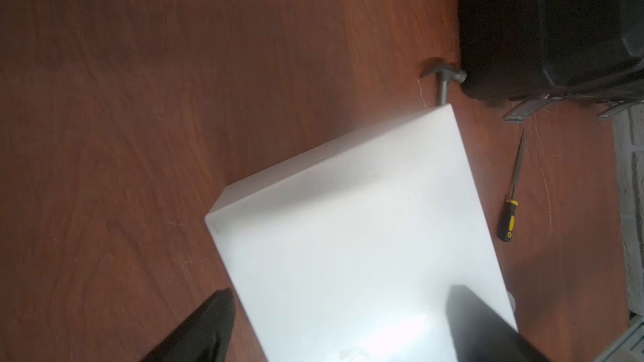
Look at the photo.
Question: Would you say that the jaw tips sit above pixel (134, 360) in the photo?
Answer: Yes.

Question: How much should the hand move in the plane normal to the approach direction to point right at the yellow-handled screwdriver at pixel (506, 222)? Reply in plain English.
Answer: Shift 0.254 metres to the right and 0.173 metres down.

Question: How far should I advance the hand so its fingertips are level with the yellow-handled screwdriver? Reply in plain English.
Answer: Close to 0.231 metres.

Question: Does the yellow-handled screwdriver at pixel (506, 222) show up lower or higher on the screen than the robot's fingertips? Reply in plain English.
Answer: The yellow-handled screwdriver at pixel (506, 222) is higher in the photo.

